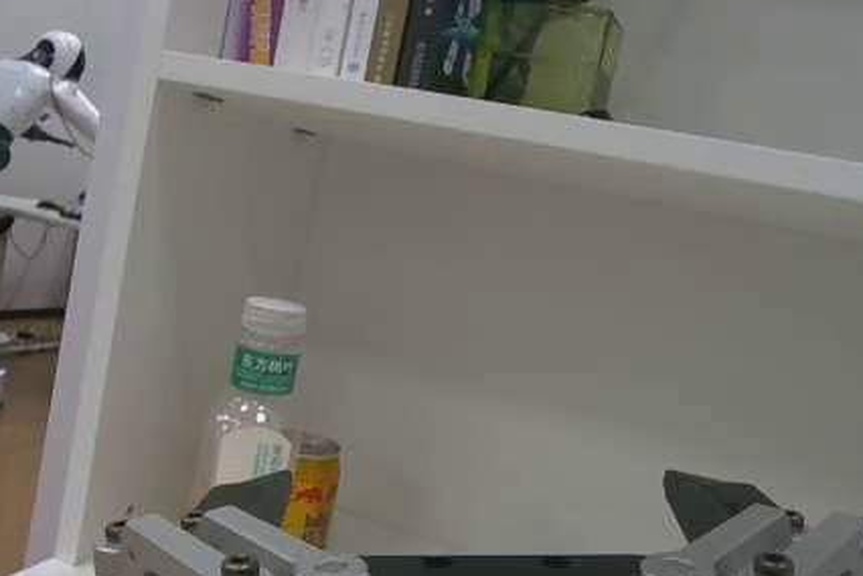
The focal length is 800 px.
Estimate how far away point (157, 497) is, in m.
0.596
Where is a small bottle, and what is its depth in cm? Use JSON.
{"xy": [550, 47], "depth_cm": 53.0}
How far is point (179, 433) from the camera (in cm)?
60.6
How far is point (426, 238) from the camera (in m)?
0.693
